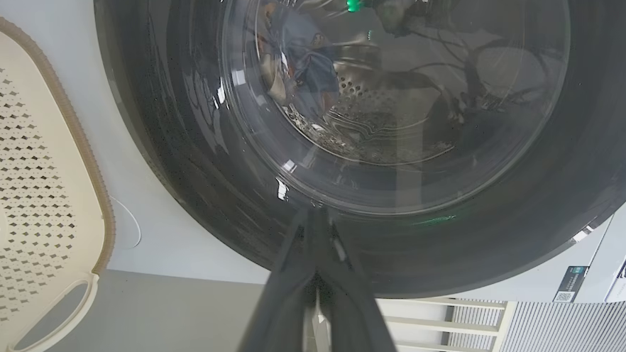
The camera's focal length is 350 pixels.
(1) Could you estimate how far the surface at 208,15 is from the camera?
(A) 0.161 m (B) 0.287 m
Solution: B
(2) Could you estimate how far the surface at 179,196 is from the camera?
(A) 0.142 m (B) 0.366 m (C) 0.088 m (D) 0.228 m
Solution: B
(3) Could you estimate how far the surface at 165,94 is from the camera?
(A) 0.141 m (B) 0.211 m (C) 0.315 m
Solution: C
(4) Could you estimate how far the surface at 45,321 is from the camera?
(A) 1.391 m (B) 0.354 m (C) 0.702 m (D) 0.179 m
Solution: B
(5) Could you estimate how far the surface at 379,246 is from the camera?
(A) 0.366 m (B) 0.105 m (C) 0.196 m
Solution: A
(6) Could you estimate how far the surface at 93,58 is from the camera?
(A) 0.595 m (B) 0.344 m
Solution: B
